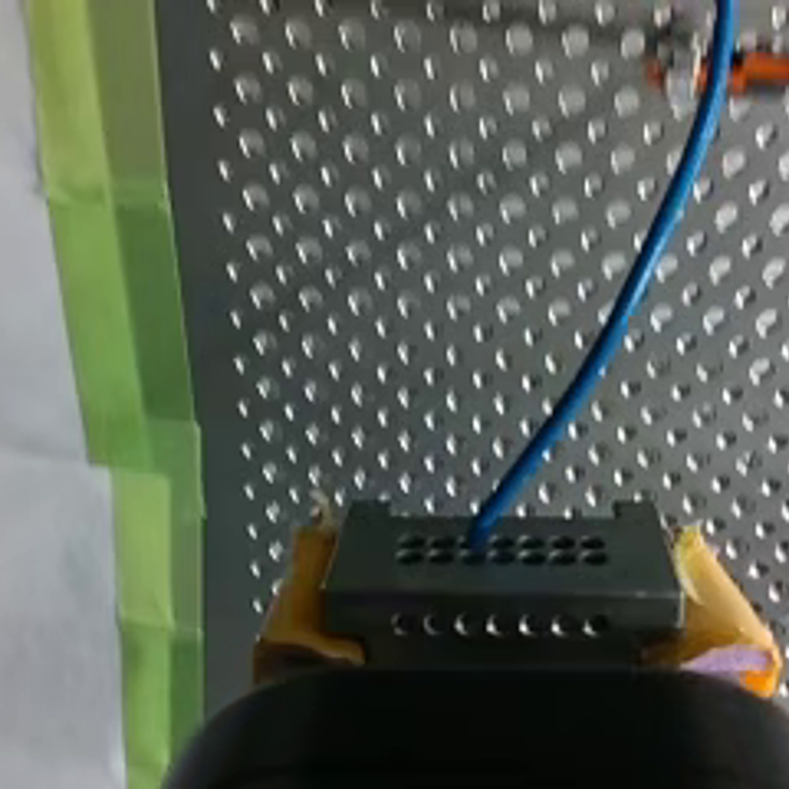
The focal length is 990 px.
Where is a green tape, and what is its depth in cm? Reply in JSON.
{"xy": [90, 34], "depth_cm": 36.7}
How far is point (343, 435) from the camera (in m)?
0.42
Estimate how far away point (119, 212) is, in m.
0.39
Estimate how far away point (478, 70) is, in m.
0.36
